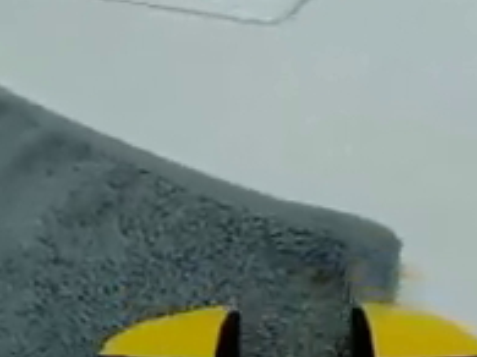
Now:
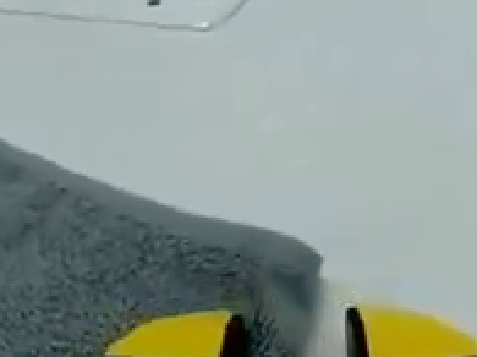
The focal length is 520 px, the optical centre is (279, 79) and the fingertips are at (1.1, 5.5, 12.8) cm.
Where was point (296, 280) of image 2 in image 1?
[381, 263]
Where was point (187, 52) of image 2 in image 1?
[248, 44]
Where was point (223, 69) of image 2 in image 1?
[290, 64]
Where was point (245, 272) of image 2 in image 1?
[335, 254]
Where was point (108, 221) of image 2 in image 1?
[191, 202]
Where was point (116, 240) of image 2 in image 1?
[200, 220]
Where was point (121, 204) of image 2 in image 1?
[201, 186]
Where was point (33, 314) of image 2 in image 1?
[116, 289]
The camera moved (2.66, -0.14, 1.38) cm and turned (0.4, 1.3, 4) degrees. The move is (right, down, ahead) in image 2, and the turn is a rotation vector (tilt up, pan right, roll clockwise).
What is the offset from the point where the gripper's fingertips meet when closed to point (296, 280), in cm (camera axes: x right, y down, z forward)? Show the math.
In image 1: (381, 263)
Lens distortion: large, but it has little effect on this depth
Without the rotation = (381, 263) rotated by (-0.4, -1.3, -4) degrees = (382, 259)
Parallax in x = 382 - 296 = 86 px
Pixels from centre = 382 - 279 = 103 px
Depth = (focal length * move right - pixels from centre * move ahead) / parallax = (520 * 2.66 - 103 * 1.38) / 86 = (1383.2 - 142.14) / 86 = 1241.06 / 86 = 14.4 cm
Right of the camera ~ 0.5 cm
Down from the camera ~ 5.9 cm
Offset = (right, down, depth) - fingertips = (0.5, 5.9, 14.4) - (1.1, 5.5, 12.8) = (-0.6, 0.4, 1.6) cm
Would the fingertips close on that exact spot? no
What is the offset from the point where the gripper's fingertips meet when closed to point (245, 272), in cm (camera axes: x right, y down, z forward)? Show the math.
In image 1: (335, 254)
Lens distortion: large, but it has little effect on this depth
Without the rotation = (335, 254) rotated by (-0.4, -1.3, -4) degrees = (335, 254)
Parallax in x = 335 - 245 = 90 px
Pixels from centre = 335 - 279 = 56 px
Depth = (focal length * move right - pixels from centre * move ahead) / parallax = (520 * 2.66 - 56 * 1.38) / 90 = (1383.2 - 77.28) / 90 = 1305.92 / 90 = 14.5 cm
Right of the camera ~ -1.0 cm
Down from the camera ~ 5.6 cm
Offset = (right, down, depth) - fingertips = (-1.0, 5.6, 14.5) - (1.1, 5.5, 12.8) = (-2.1, 0.1, 1.7) cm
Would the fingertips close on that exact spot? no
